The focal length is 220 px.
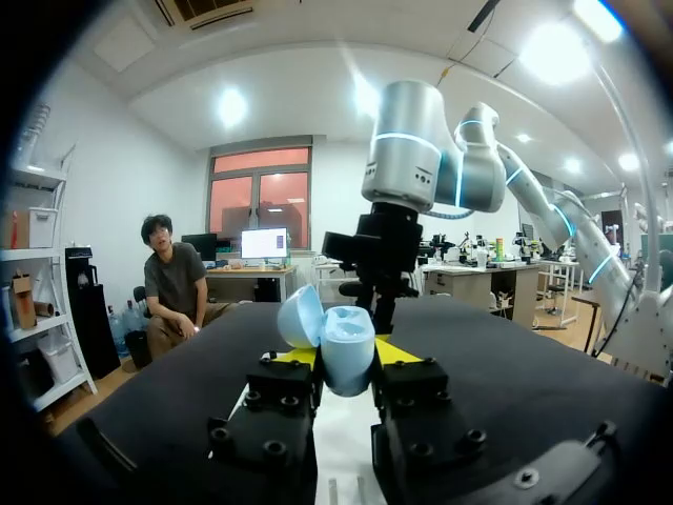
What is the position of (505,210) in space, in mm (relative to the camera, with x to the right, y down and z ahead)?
(2550, -744, 2835)

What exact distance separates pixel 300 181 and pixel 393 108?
2861 millimetres

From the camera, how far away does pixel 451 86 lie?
155.9cm

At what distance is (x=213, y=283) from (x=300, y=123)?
2.170 m

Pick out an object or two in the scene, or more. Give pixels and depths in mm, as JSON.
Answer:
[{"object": "light-blue earbud case", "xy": [344, 352], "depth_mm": 91}]

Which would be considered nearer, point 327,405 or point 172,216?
point 327,405

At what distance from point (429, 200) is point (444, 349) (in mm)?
231

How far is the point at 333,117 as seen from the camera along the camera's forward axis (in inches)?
89.89

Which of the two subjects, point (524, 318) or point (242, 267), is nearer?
point (524, 318)

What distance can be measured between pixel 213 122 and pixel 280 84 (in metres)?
1.038

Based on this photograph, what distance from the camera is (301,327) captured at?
9.5 centimetres

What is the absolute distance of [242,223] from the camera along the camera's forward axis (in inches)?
111.58

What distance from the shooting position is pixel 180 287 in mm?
1019

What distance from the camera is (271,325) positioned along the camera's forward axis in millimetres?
453

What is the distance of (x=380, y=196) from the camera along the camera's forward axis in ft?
0.831

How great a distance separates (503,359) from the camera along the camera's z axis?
23.8 centimetres

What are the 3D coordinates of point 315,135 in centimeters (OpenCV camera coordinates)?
(-41.9, -167.4, 269.1)

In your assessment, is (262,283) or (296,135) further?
(296,135)
